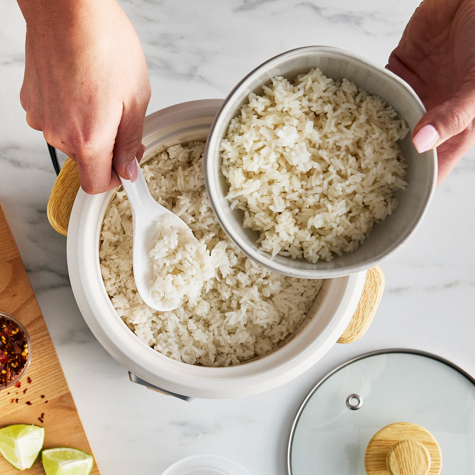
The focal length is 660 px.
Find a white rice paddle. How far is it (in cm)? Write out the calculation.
Pixel: (145, 234)
Edges: (136, 158), (153, 308)
Span in the image = √((153 − 136)² + (308 − 158)²) = 151 px
True span ≈ 11.0 cm
Depth = focal length × true span / span in the image = 660 × 11.0 / 151 = 48.1 cm
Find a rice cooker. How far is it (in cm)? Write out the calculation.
Pixel: (167, 367)
Edges: (60, 177), (295, 377)
Span in the image = √((295 − 60)² + (377 − 177)²) = 309 px
True span ≈ 22.4 cm
Depth = focal length × true span / span in the image = 660 × 22.4 / 309 = 47.8 cm
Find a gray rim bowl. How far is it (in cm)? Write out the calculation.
Pixel: (415, 162)
Edges: (299, 48), (360, 270)
Span in the image = √((360 − 299)² + (270 − 48)²) = 230 px
True span ≈ 15.0 cm
Depth = focal length × true span / span in the image = 660 × 15.0 / 230 = 43.0 cm
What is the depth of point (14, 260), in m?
0.58
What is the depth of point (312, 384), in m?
0.61
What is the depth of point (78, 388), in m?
0.60
